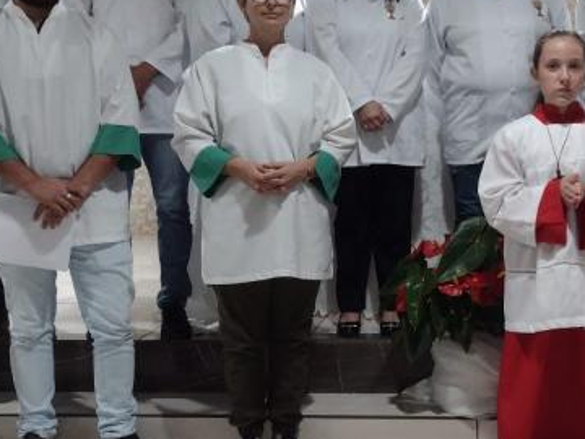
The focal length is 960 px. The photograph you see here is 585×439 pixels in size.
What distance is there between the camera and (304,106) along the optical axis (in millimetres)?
2657

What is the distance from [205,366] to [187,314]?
14.8 inches

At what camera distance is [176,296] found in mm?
3306

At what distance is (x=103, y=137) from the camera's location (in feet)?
8.98

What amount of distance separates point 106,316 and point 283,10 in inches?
38.3

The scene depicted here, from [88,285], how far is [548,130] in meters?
1.33

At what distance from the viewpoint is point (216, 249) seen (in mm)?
2630

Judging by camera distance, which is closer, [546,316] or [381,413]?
[546,316]

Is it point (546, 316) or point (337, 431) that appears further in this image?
point (337, 431)

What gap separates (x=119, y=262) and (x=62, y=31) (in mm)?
650

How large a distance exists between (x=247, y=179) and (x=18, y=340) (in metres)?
0.80

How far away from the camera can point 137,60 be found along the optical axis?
3.30m

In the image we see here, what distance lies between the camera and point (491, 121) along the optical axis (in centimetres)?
307

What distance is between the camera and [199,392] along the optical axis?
126 inches

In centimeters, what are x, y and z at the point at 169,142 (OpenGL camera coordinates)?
(-41, 26, -337)

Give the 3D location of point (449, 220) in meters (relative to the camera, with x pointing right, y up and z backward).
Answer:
(0.60, 0.00, -3.62)

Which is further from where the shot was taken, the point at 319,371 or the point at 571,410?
the point at 319,371

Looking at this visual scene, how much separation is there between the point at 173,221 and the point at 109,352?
0.66 metres

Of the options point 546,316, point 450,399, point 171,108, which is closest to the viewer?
point 546,316

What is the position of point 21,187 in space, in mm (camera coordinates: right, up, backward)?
(-707, 83, -2667)

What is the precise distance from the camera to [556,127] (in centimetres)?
244

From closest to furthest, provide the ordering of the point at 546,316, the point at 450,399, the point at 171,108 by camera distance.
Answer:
the point at 546,316 < the point at 450,399 < the point at 171,108

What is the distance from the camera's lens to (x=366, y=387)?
10.1ft
